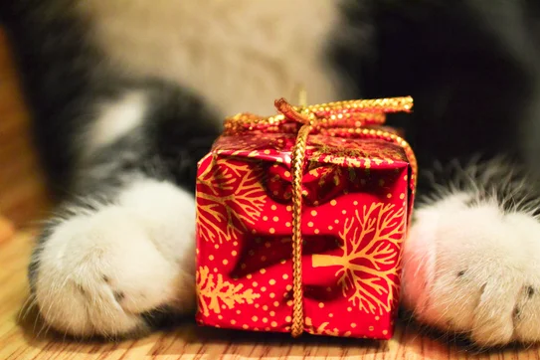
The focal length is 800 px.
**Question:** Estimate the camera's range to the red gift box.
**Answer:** Close to 13.9 cm.

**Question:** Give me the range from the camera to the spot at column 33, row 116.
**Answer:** The spot at column 33, row 116 sits about 18.8 cm away.

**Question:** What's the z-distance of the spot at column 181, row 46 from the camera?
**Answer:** Depth: 18.2 cm.

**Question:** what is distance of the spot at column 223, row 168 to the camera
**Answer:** The depth is 13.8 cm.

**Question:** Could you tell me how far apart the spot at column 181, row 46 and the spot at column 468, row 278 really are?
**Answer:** Best guess: 8.5 cm.

